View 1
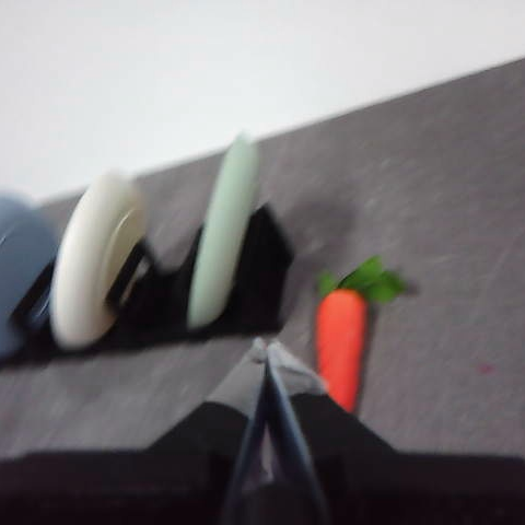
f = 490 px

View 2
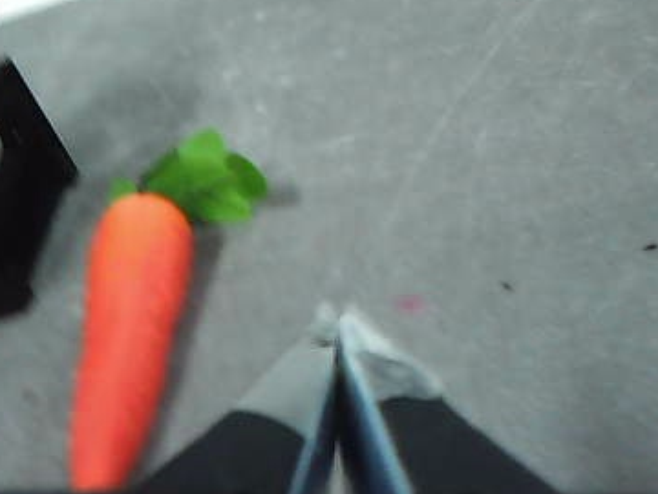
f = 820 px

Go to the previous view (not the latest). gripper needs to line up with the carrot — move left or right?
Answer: right
